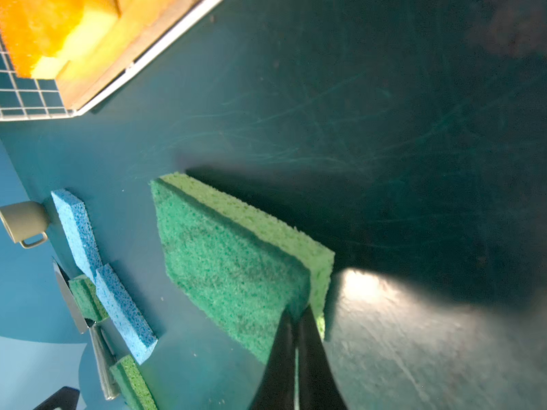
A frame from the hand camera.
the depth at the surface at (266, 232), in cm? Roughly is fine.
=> Close to 10cm.
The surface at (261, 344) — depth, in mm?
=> 115mm from the camera.
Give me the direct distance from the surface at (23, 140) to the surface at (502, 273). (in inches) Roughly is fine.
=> Around 25in, point to point.
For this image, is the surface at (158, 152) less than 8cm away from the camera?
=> Nope.
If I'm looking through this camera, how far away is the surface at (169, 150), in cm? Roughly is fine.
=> Estimated at 16cm.
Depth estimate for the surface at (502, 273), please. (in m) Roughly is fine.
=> It's roughly 0.07m from the lens.
